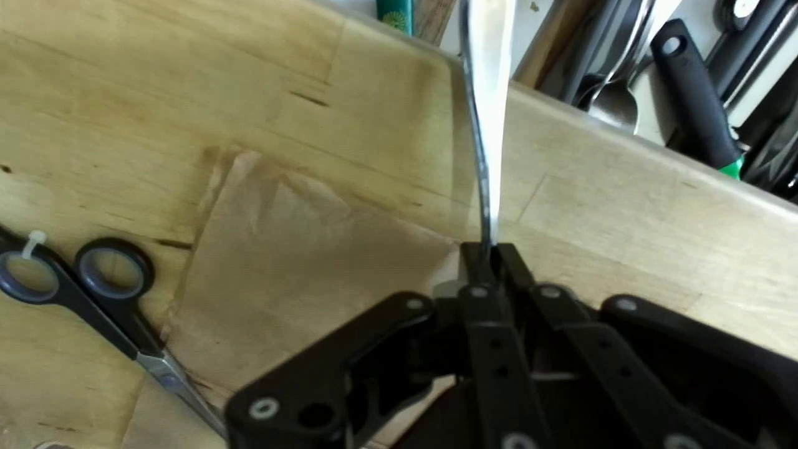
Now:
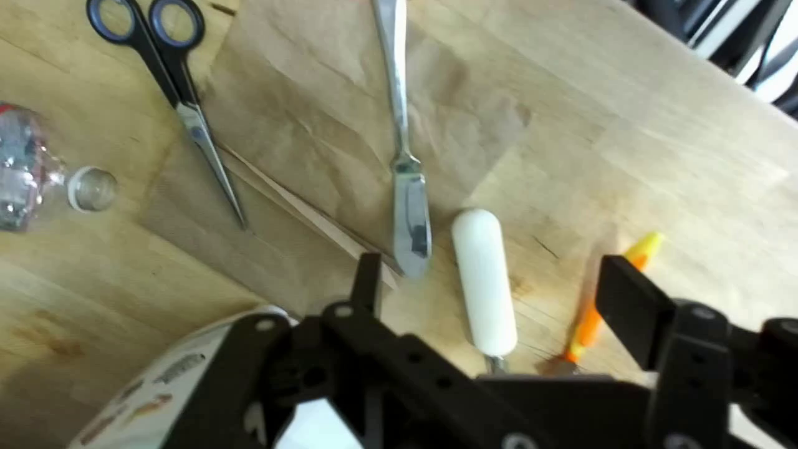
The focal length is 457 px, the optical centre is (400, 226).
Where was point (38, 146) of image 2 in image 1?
out of view
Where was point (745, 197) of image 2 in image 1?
out of view
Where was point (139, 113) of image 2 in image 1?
[90, 363]
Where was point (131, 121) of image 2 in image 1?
[82, 372]
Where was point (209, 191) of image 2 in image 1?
[195, 427]
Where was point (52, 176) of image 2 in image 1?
out of view
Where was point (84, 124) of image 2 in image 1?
[22, 382]
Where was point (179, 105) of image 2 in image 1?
[139, 354]
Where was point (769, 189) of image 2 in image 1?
out of view
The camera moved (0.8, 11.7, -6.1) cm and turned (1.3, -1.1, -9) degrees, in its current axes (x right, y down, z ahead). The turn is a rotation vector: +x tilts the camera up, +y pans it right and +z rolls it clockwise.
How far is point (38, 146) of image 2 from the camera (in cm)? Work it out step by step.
In image 1: out of view, so can't triangulate
Depth ≈ 28.4 cm
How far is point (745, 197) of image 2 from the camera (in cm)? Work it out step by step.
In image 1: out of view, so can't triangulate
Depth ≈ 27.3 cm
